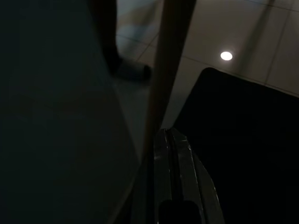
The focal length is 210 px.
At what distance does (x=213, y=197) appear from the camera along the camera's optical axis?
71 millimetres

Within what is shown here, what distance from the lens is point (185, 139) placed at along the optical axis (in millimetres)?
92

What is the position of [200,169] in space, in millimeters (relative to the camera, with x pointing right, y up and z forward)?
(19, -22, 78)

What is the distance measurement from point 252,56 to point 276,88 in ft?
0.65

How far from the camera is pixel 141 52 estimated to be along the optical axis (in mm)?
1015

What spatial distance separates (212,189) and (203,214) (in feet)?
0.03

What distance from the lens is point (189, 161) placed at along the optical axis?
81mm

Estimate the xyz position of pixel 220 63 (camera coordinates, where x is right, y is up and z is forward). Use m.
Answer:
(0.326, 0.224, 0.949)

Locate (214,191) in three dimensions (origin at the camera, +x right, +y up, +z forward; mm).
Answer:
(23, -28, 72)

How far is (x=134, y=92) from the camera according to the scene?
923 mm

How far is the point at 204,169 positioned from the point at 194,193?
0.45 inches

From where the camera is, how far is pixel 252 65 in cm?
93.2

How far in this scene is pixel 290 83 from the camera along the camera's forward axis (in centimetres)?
86.6

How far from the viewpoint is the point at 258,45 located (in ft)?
3.27

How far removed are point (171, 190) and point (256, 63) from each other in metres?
1.02

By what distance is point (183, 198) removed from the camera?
6.9cm
